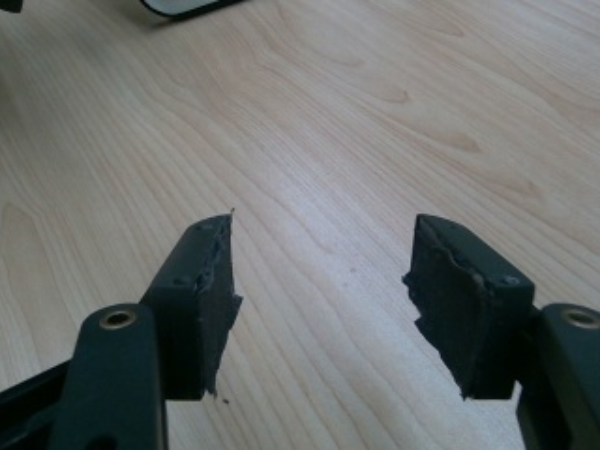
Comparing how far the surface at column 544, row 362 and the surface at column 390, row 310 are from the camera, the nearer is the surface at column 544, row 362.
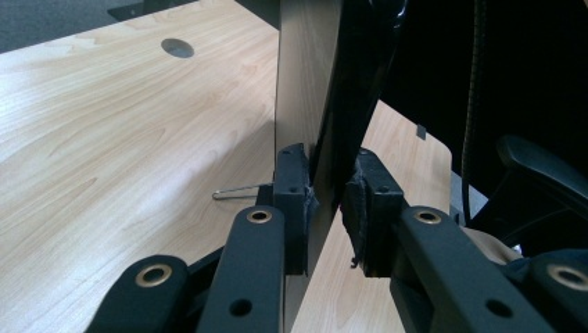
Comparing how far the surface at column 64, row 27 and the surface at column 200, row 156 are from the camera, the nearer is the surface at column 200, row 156.
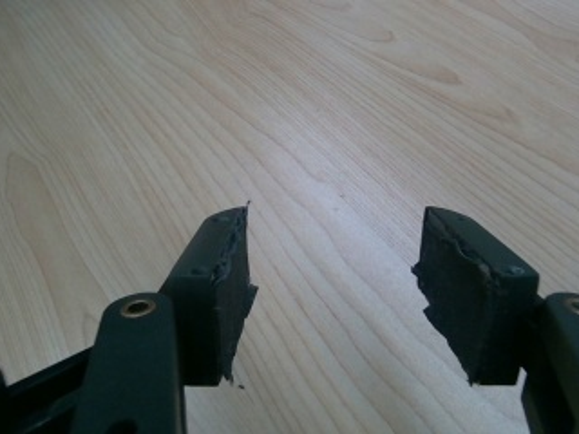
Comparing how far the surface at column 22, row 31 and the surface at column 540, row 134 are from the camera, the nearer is the surface at column 540, row 134.
